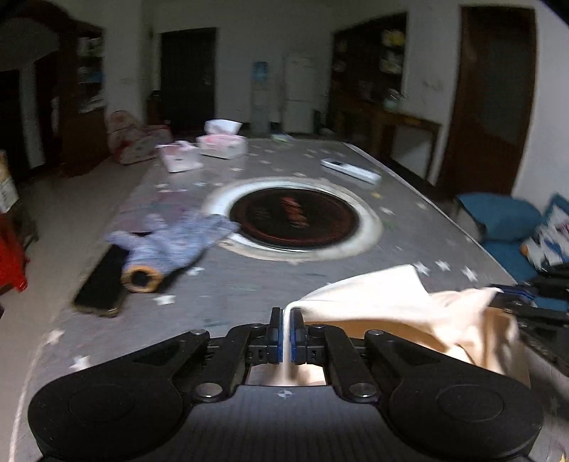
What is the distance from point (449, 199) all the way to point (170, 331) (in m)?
2.651

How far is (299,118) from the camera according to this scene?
4106 mm

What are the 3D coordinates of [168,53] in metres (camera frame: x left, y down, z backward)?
(2.022, -3.365, -3.259)

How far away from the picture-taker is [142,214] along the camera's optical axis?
0.429 meters

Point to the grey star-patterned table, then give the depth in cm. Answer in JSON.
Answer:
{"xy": [249, 284], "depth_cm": 30.5}

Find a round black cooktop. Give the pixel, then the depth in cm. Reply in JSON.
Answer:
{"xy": [293, 217], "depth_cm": 45.4}

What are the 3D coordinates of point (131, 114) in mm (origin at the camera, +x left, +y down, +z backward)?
(2269, -1994, -3018)

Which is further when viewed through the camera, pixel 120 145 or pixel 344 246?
pixel 120 145

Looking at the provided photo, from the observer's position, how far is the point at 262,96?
4.063 m

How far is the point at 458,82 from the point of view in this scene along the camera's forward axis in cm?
159.2

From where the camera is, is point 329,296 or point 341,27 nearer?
point 329,296

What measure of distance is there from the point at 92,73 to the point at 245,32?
2588 millimetres

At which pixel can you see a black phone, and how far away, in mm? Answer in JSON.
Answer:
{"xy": [103, 281], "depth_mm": 275}

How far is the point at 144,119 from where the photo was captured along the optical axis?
127.77 inches

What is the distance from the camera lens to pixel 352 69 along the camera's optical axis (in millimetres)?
3409

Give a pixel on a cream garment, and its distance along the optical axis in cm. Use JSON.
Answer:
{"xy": [409, 313], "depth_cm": 17.1}

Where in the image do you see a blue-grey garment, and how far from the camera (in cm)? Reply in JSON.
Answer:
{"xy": [174, 242], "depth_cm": 33.5}

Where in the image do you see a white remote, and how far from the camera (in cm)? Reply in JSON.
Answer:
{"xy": [350, 171], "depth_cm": 63.6}

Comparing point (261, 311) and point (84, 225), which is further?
point (84, 225)

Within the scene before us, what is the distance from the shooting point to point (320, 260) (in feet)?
1.157

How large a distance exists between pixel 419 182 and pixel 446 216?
7.569ft

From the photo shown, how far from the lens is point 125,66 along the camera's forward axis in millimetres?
2576

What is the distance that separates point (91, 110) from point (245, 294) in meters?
3.949
